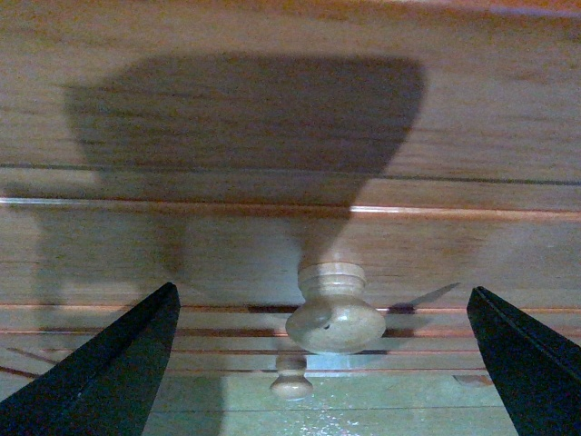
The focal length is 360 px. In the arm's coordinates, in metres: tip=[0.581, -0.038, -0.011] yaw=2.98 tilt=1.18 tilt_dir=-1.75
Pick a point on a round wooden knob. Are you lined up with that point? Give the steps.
Round wooden knob: pixel (335, 316)
Going straight down, the gripper lands at: (321, 299)
Gap right in the picture: about 0.000 m
Gap up in the picture: about -0.012 m
Picture right, in the arm's axes = (cos(yaw), sin(yaw)) = (cos(2.98), sin(2.98)) = (-0.987, 0.161)
Picture up, in the arm's axes = (-sin(yaw), cos(yaw)) = (-0.161, -0.987)
Move = gap right * picture right + gap up * picture up = 0.000 * (-0.987, 0.161) + (-0.012) * (-0.161, -0.987) = (0.002, 0.012) m
Goal = tip + move = (0.581, -0.038) + (0.002, 0.012) = (0.583, -0.026) m
Distance to move = sqrt(0.002^2 + 0.012^2) = 0.012 m
Lined up (within 0.02 m)? 0.012 < 0.02, so yes
